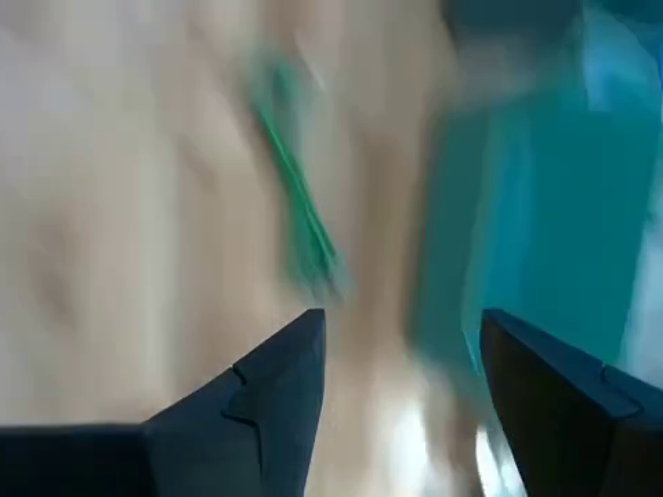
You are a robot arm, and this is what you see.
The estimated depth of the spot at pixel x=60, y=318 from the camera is 23.6 centimetres.
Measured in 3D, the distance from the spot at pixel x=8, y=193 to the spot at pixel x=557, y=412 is 24.1 centimetres.
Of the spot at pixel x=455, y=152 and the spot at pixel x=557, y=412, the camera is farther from the spot at pixel x=455, y=152.
